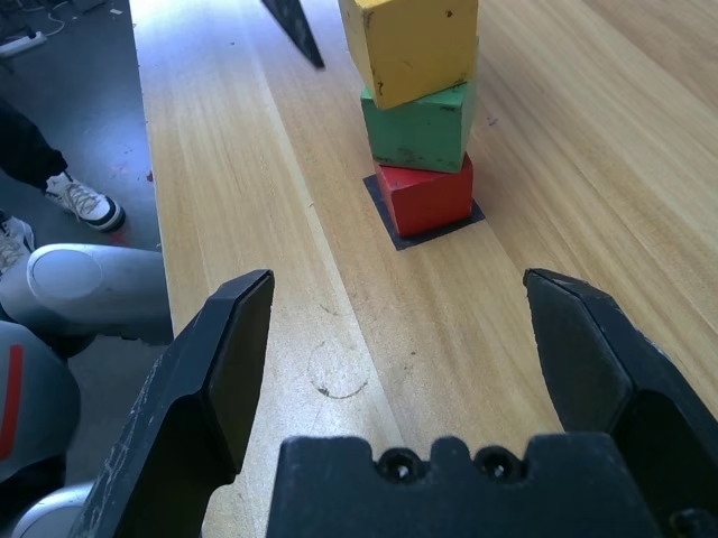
Operator: Suppose a detector swapped the horizontal pixel positions of the shoe and the green block at pixel (422, 133), with x growing rightward. Would the x-value it gives the green block at pixel (422, 133) be too large or too small?
Robot: too small
Operator: Someone behind the camera is looking at the matte yellow block at pixel (412, 47). Which way should they turn their head to see the shoe, left or right?
Robot: left
